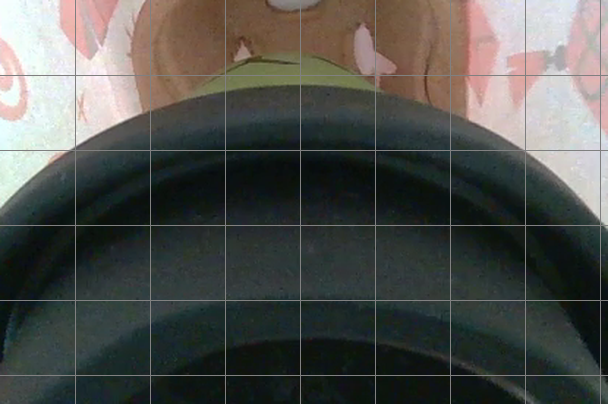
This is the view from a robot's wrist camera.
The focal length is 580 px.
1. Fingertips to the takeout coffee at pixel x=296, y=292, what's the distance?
Approximately 5.1 centimeters.
